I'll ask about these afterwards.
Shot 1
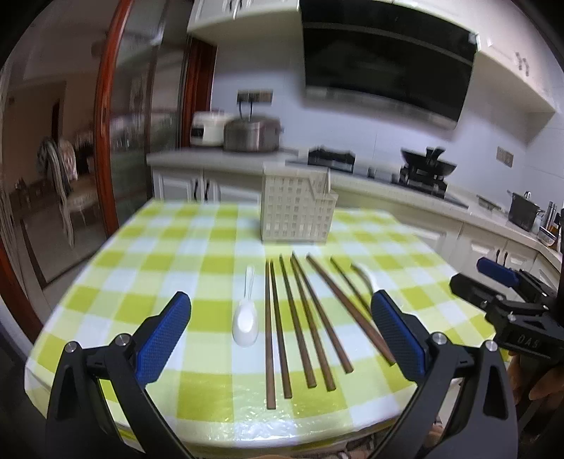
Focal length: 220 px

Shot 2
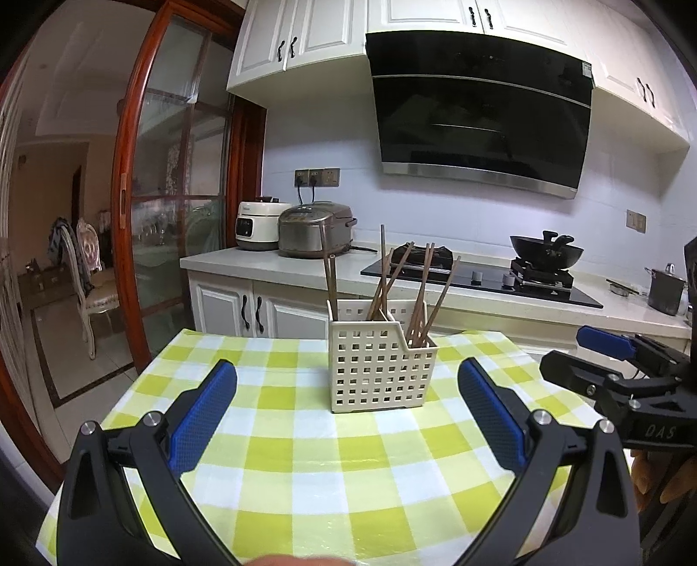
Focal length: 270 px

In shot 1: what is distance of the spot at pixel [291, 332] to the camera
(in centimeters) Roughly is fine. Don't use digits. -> twenty-five centimetres
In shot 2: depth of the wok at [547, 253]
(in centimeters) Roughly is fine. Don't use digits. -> sixty-nine centimetres
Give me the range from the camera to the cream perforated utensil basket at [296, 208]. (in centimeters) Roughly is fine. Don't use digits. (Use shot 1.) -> forty-two centimetres
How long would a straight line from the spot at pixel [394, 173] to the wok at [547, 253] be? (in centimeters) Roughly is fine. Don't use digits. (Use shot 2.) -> seventy-seven centimetres
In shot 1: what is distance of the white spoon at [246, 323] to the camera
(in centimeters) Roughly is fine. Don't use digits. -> twenty-four centimetres
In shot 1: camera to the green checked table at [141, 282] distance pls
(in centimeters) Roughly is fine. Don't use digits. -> twenty-nine centimetres
